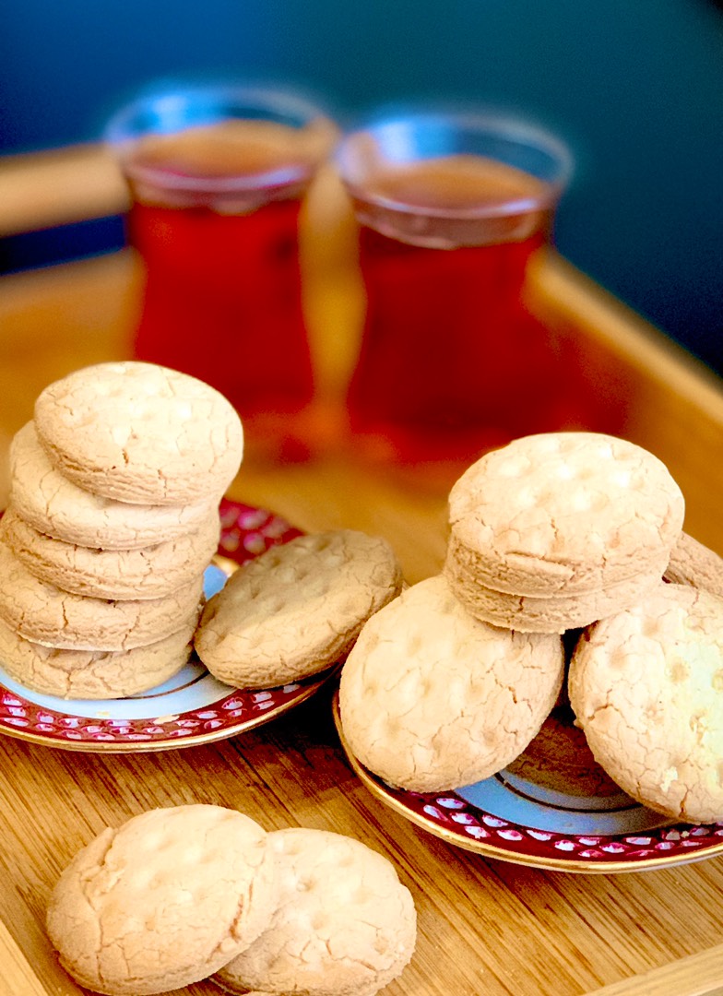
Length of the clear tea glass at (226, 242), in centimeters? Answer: 9.2
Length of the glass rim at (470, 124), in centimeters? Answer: 5.9
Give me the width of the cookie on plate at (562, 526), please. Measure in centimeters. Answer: 4.5
